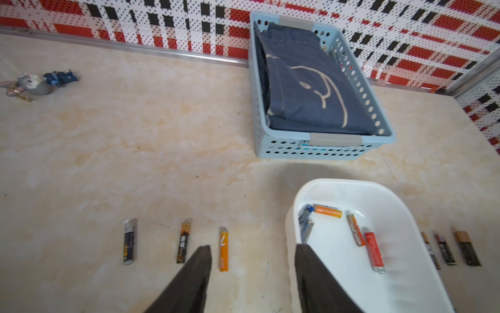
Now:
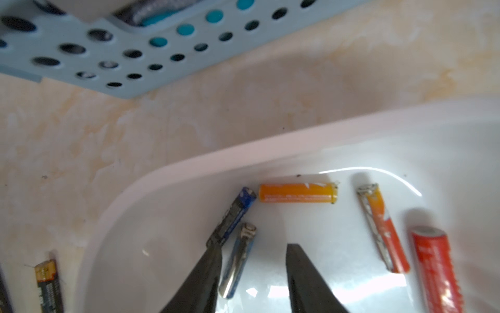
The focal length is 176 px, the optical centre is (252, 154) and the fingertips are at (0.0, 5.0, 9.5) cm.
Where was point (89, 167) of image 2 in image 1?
[228, 179]
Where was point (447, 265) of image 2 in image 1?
[375, 241]
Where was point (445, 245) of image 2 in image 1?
[374, 236]
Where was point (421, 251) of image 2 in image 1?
[368, 237]
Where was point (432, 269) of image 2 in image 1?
[372, 244]
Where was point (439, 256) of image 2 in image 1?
[373, 239]
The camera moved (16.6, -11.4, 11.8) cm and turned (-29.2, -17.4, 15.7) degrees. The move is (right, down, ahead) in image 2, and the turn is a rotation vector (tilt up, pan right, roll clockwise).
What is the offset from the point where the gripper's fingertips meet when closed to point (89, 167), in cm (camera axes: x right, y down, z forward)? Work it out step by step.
Same point in image 1: (228, 179)
Lens distortion: small
With the camera's turn undone = (228, 179) rotated by (29.2, 17.4, -15.7) degrees = (278, 85)
Parallax in x = 278 − 89 = 189 px
Pixels from centre = 278 − 252 = 26 px
Depth = (focal length × move right − pixels from centre × move ahead) ÷ parallax = (176 × 16.6 − 26 × 11.8) ÷ 189 = (2921.6 − 306.8) ÷ 189 = 2614.8 ÷ 189 = 13.8 cm
Right of the camera ≈ -12.9 cm
Down from the camera ≈ 0.9 cm
Offset = (right, down, depth) − fingertips = (-12.9, 0.9, 13.8) − (0.0, 5.0, 9.5) = (-12.9, -4.1, 4.3) cm
Between the fingers? no
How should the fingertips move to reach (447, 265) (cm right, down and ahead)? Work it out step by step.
Same point in image 1: (375, 241)
Lens distortion: small
With the camera's turn undone = (375, 241) rotated by (29.2, 17.4, -15.7) degrees = (476, 104)
Parallax in y = 104 − 265 = -161 px
Pixels from centre = 104 − 154 = -50 px
Depth = (focal length × move down − pixels from centre × move ahead) ÷ parallax = (176 × (-11.4) − (-50) × 11.8) ÷ (-161) = (-2006.4 − (-590)) ÷ (-161) = -1416.4 ÷ (-161) = 8.8 cm
Right of the camera ≈ 9.8 cm
Down from the camera ≈ 5.2 cm
Offset = (right, down, depth) − fingertips = (9.8, 5.2, 8.8) − (0.0, 5.0, 9.5) = (9.8, 0.2, -0.7) cm
Between the fingers? no
